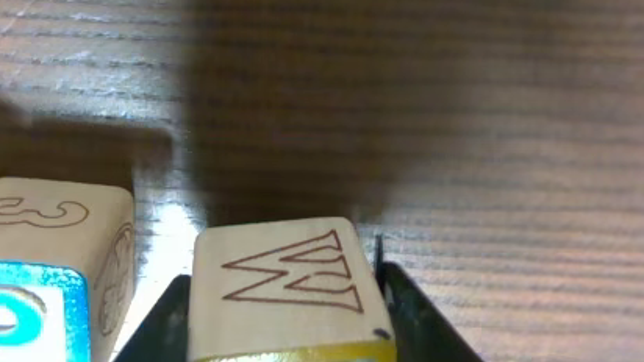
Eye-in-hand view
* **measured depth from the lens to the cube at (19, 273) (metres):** 0.080
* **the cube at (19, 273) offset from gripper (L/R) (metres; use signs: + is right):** -0.040
